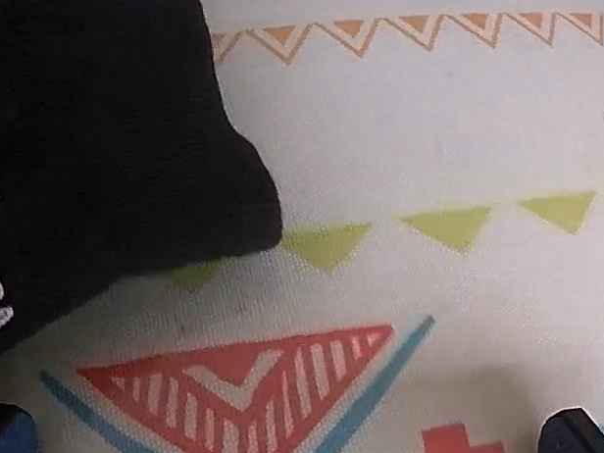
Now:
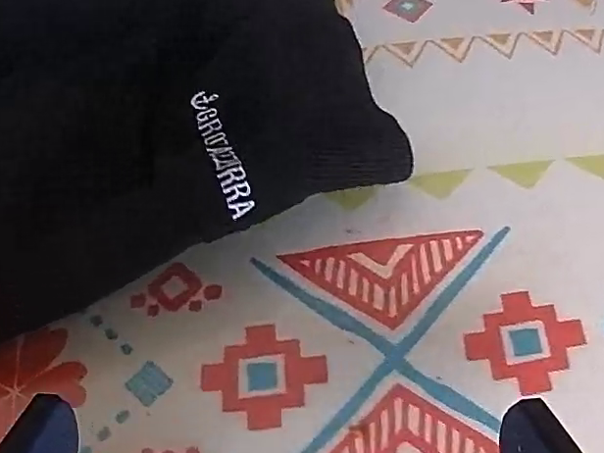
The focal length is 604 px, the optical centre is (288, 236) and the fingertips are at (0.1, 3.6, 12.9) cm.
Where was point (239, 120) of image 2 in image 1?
[17, 156]
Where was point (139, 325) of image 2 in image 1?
out of view
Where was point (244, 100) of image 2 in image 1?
[28, 124]
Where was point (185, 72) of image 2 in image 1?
out of view
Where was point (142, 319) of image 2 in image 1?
out of view
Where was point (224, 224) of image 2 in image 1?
out of view
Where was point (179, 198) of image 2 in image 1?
out of view
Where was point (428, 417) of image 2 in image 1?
out of view
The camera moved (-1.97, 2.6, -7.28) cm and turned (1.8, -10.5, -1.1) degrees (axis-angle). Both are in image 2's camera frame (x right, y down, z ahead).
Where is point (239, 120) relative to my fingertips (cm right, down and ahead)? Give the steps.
Same point in image 1: (17, 156)
Lens distortion: too large to triangulate
Depth by eye ≈ 20.1 cm
Right of the camera = (x − centre x) × depth ÷ focal length = (239 − 288) × 20.1 ÷ 604 = -1.6 cm
Down from the camera = (y − centre y) × depth ÷ focal length = (120 − 236) × 20.1 ÷ 604 = -3.9 cm
From the fingertips = (right, down, depth) − fingertips = (-1.6, -3.9, 20.1) − (0.1, 3.6, 12.9) = (-1.7, -7.5, 7.2) cm
Between the fingers? no
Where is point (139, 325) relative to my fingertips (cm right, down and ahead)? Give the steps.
Same point in image 1: out of view, so can't triangulate
Depth by eye ≈ 19.6 cm
Right of the camera ≈ -5.0 cm
Down from the camera ≈ 3.0 cm
From the fingertips = (right, down, depth) − fingertips = (-5.0, 3.0, 19.6) − (0.1, 3.6, 12.9) = (-5.1, -0.6, 6.7) cm
Between the fingers? no
